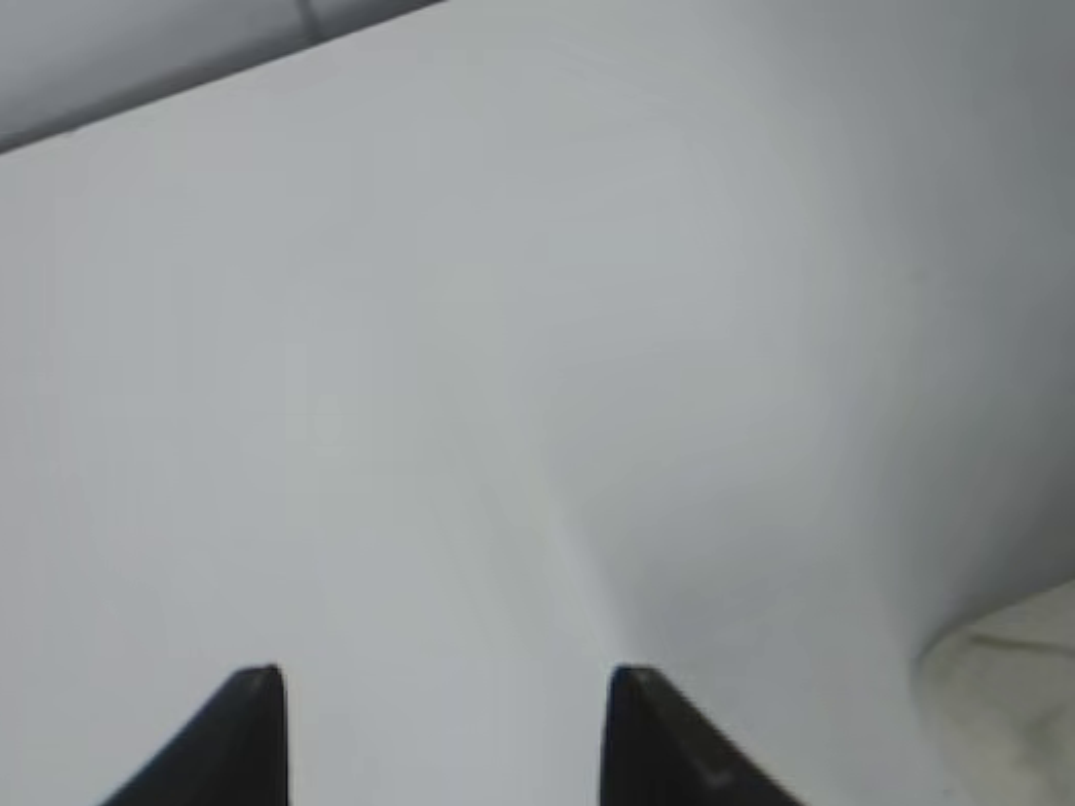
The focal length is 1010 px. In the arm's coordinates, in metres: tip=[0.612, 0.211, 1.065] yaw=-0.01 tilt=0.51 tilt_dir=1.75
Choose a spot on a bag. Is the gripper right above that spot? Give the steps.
Bag: at (1012, 679)
Spot straight below the gripper: (500, 646)
Offset right in the picture ≈ 0.191 m
Offset up in the picture ≈ -0.008 m
Picture right, in the arm's axes = (cos(yaw), sin(yaw)) = (cos(-0.01), sin(-0.01)) = (1.000, -0.010)
Picture up, in the arm's axes = (-sin(yaw), cos(yaw)) = (0.010, 1.000)
Move = offset right * picture right + offset up * picture up = 0.191 * (1.000, -0.010) + (-0.008) * (0.010, 1.000) = (0.191, -0.010) m
New position = tip + move = (0.612, 0.211) + (0.191, -0.010) = (0.803, 0.201) m
Distance to move = sqrt(0.191^2 + (-0.010)^2) = 0.191 m
Lined up (within 0.02 m)? 0.191 >= 0.02, so no
